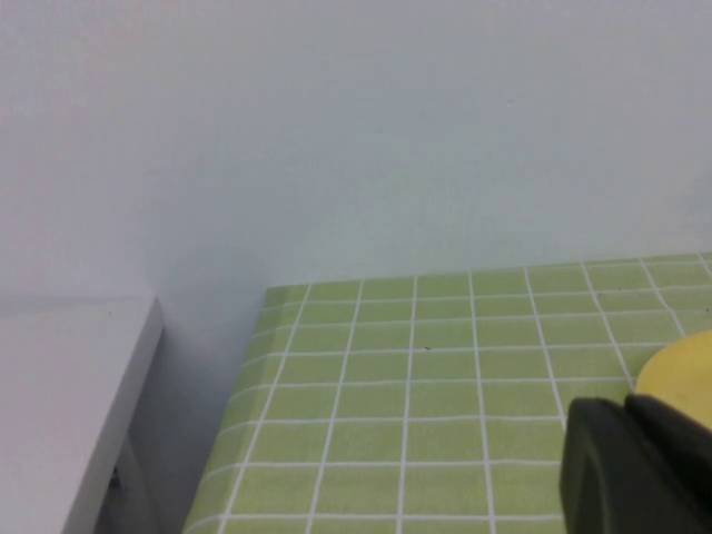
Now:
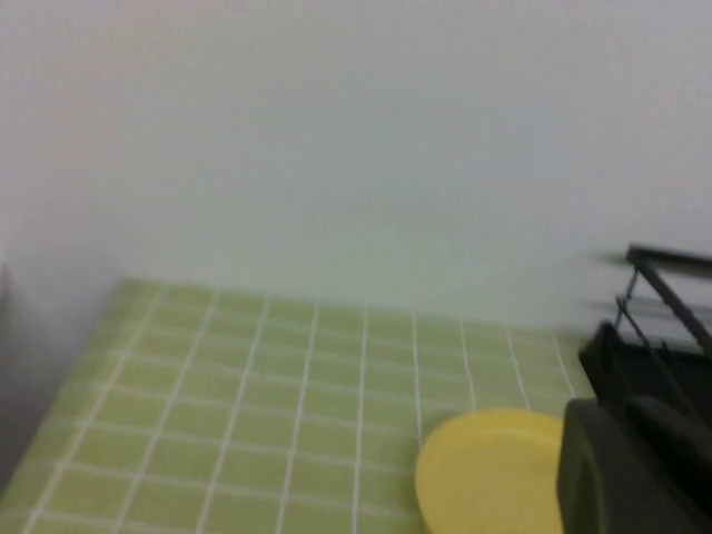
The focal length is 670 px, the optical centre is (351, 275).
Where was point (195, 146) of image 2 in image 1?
[309, 129]
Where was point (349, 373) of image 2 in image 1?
[525, 331]
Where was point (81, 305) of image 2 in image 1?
[235, 327]
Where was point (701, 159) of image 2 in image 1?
out of view
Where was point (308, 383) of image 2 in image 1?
[481, 348]
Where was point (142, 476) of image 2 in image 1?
[326, 464]
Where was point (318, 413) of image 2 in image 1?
[500, 375]
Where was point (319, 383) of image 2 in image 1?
[493, 346]
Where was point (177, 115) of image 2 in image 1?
[285, 100]
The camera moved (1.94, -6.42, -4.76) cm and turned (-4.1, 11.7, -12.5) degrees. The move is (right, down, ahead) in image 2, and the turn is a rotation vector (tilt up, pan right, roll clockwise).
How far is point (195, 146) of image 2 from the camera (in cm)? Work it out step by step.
Match in image 1: (309, 129)
Lens distortion: small
With the camera's turn undone = (309, 129) rotated by (4.1, -11.7, 12.5) degrees = (207, 52)
Disparity in y = 52 − 146 = -94 px
Pixels from centre = 52 − 275 = -223 px
Depth = (focal length × move down − pixels from centre × move ahead) ÷ disparity = (670 × (-6.42) − (-223) × (-4.76)) ÷ (-94) = (-4301.4 − 1061.48) ÷ (-94) = -5362.88 ÷ (-94) = 57.1 cm
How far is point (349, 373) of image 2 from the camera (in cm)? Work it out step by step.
Match in image 1: (525, 331)
Lens distortion: small
With the camera's turn undone = (525, 331) rotated by (4.1, -11.7, 12.5) degrees = (375, 303)
Disparity in y = 303 − 373 = -70 px
Pixels from centre = 303 − 275 = 28 px
Depth = (focal length × move down − pixels from centre × move ahead) ÷ disparity = (670 × (-6.42) − 28 × (-4.76)) ÷ (-70) = (-4301.4 − (-133.28)) ÷ (-70) = -4168.12 ÷ (-70) = 59.5 cm
